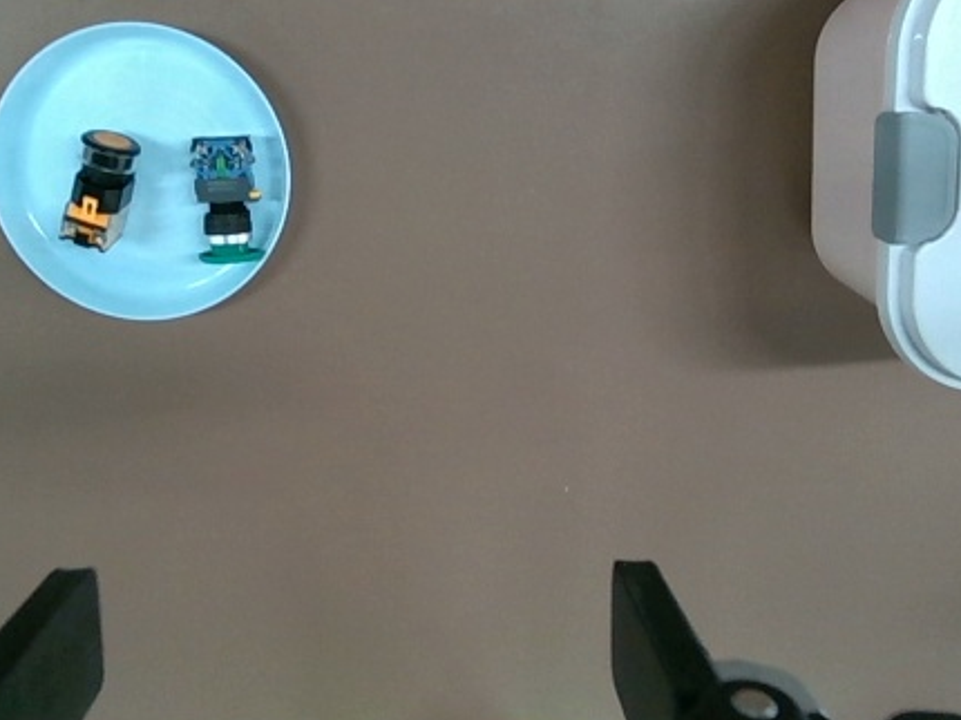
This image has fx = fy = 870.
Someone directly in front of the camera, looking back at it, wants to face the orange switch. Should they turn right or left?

Right.

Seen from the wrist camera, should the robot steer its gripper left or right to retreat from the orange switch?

Right.

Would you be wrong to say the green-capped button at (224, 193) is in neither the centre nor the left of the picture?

Yes.

